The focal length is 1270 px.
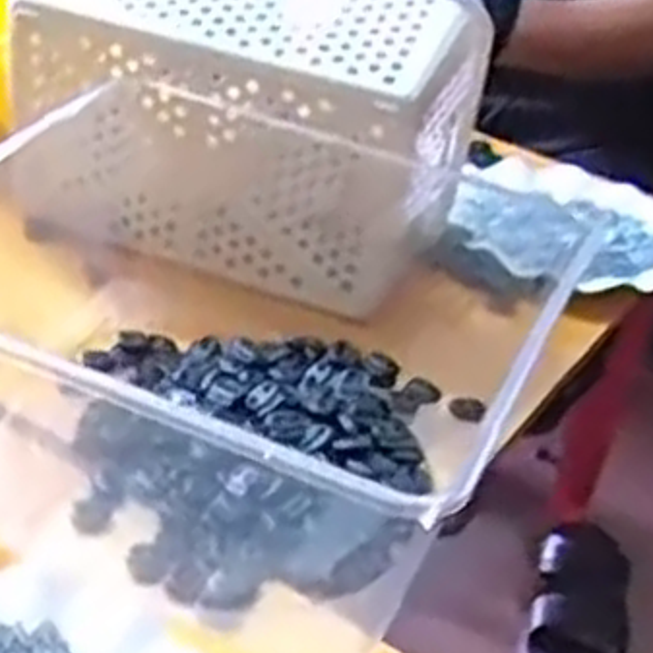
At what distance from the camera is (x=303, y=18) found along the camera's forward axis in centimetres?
79.3

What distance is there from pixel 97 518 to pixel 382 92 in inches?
11.69

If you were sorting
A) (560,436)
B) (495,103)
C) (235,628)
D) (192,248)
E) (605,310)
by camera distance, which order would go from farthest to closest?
(560,436) → (495,103) → (605,310) → (192,248) → (235,628)

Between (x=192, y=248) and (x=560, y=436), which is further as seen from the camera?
(x=560, y=436)

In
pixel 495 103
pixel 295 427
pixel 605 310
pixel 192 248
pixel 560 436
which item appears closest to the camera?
pixel 295 427

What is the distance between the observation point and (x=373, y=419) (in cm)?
73.1

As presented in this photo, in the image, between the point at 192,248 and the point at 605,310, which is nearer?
the point at 192,248

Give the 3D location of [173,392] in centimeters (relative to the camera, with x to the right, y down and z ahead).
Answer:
(-9.0, 3.9, 73.8)

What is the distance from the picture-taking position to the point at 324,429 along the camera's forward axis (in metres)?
0.712

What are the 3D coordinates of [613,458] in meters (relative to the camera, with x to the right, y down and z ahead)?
(0.366, 0.171, 1.688)

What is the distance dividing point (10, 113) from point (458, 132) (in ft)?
1.012

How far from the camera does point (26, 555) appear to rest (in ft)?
1.901

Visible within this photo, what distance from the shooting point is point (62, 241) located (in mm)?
867

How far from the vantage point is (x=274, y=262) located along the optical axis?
836mm

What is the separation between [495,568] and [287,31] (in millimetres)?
904

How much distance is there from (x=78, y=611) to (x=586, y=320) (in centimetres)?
48.4

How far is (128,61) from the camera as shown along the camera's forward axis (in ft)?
2.561

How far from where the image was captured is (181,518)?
64.2cm

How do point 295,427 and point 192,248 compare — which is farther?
point 192,248

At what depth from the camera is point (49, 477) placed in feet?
2.199

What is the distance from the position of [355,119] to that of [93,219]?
0.686 ft

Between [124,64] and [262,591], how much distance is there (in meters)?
0.349

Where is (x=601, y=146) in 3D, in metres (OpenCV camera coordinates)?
(0.291, -0.192, 1.410)
